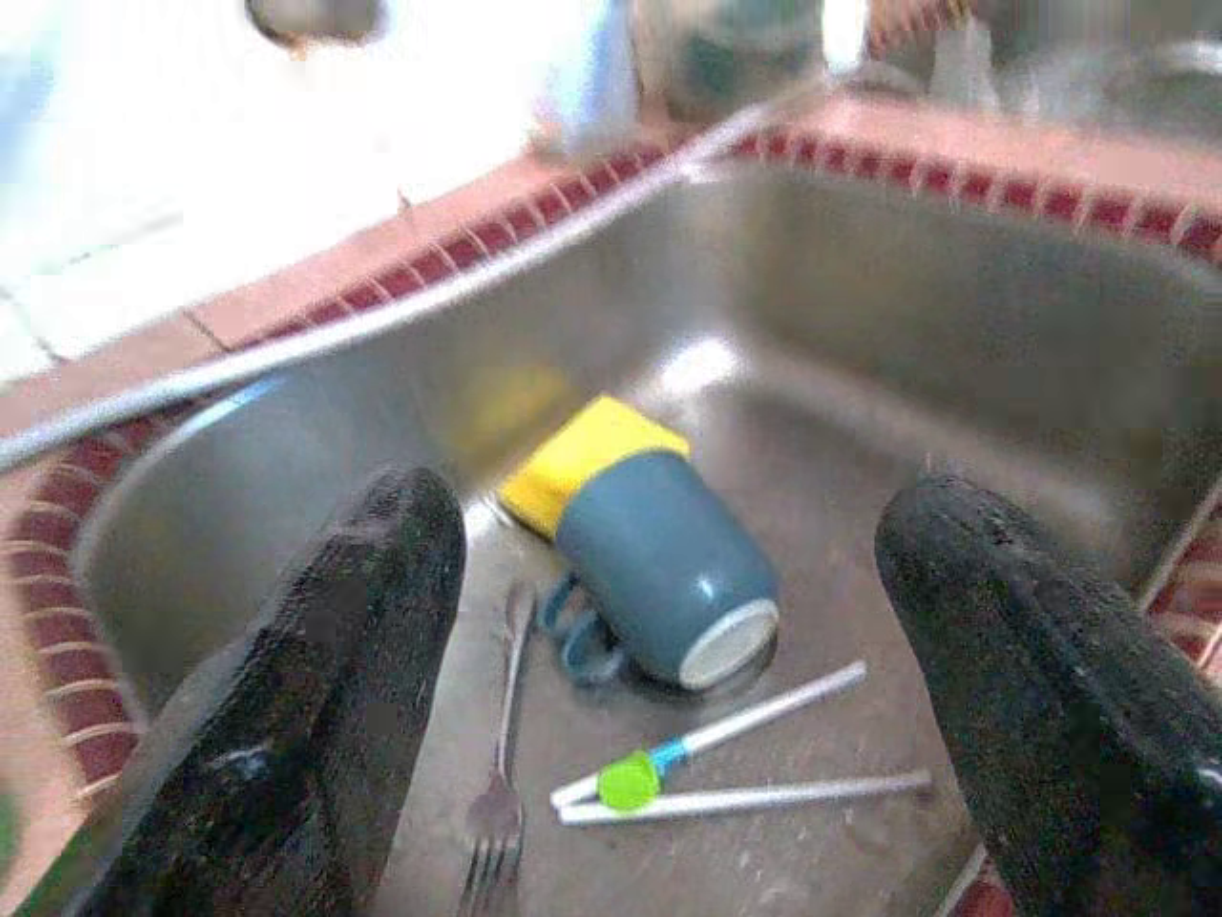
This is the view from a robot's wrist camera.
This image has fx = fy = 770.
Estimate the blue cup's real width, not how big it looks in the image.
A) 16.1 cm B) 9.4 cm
B

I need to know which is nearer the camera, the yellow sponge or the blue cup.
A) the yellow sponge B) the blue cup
B

